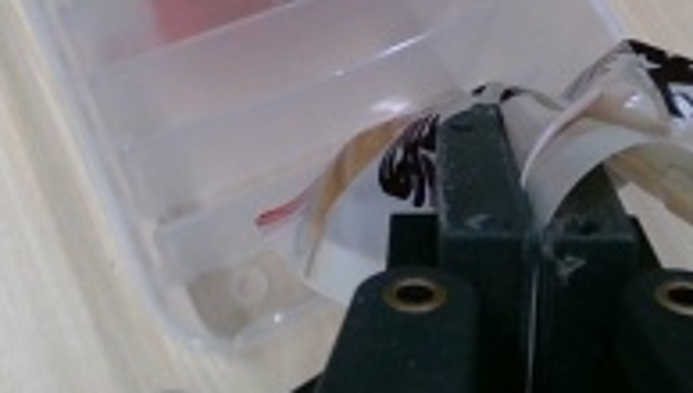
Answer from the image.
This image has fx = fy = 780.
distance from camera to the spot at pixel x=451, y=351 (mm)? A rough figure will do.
around 64 millimetres
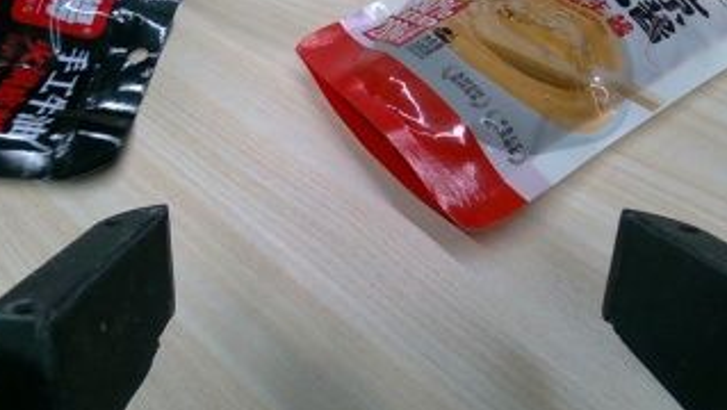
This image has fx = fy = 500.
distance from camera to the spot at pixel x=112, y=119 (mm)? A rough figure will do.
around 160 millimetres
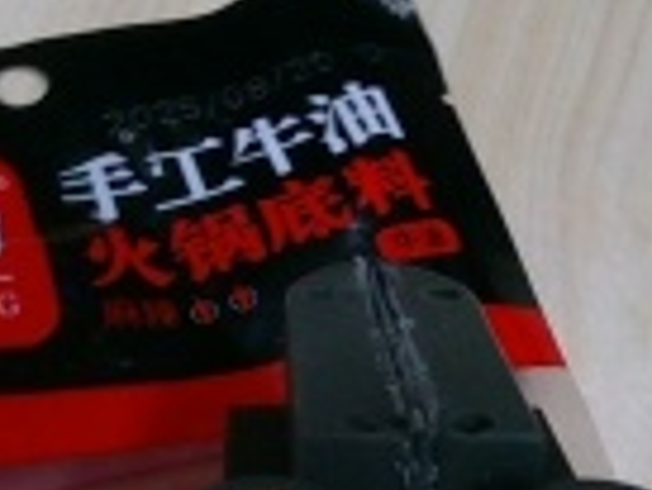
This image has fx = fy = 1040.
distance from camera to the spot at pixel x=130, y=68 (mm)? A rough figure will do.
around 143 millimetres
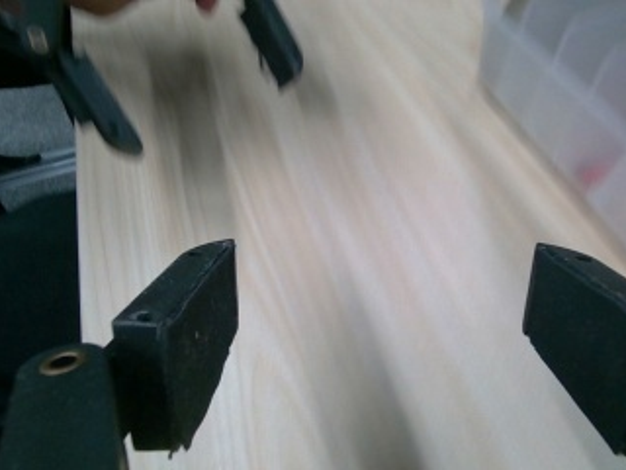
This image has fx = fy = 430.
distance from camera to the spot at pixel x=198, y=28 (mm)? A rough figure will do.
around 306 millimetres
